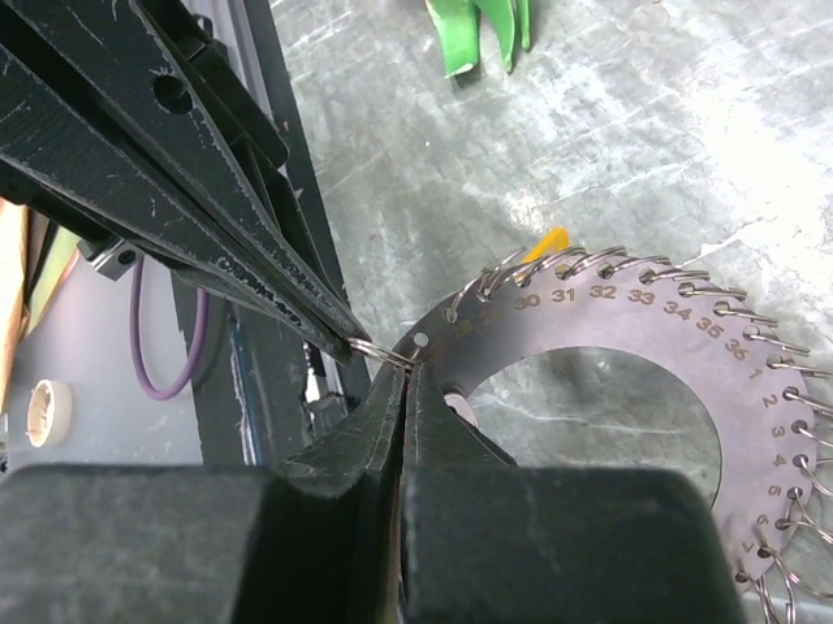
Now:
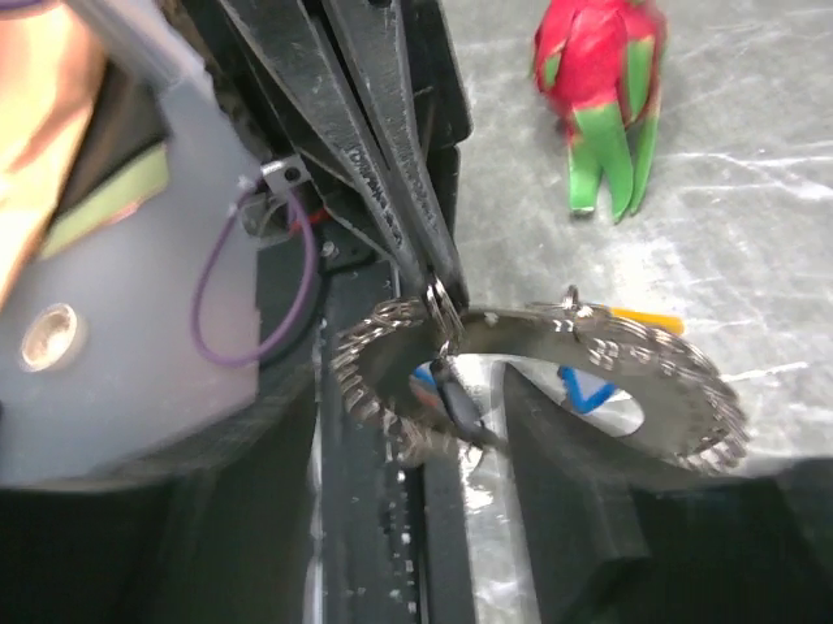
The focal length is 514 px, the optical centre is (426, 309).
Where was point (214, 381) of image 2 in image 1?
[164, 421]
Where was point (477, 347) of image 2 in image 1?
moved
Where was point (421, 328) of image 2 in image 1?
moved
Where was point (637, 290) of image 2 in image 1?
[555, 159]
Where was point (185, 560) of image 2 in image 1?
on the gripper
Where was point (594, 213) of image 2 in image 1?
[479, 71]
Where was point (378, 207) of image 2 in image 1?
moved
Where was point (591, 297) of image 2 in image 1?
[498, 191]
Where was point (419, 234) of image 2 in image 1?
moved
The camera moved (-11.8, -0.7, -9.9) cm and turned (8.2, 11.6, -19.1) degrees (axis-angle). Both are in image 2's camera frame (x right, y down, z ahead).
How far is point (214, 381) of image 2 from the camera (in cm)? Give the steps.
In image 1: (164, 421)
Lens distortion: small
With the camera's turn undone = (164, 421) rotated by (-8.2, -11.6, 19.1) degrees = (-36, 393)
Parallax in x = -36 - 214 = -250 px
Pixels from centre = -36 - 426 = -462 px
Depth = (focal length · move right - pixels from centre · move ahead) / parallax = (514 · (-11.8) - (-462) · (-9.9)) / (-250) = (-6065.2 - 4573.8) / (-250) = -10639 / (-250) = 42.6 cm
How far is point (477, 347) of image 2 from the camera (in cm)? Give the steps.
In image 1: it moved, so can't triangulate
Depth ≈ 13.5 cm
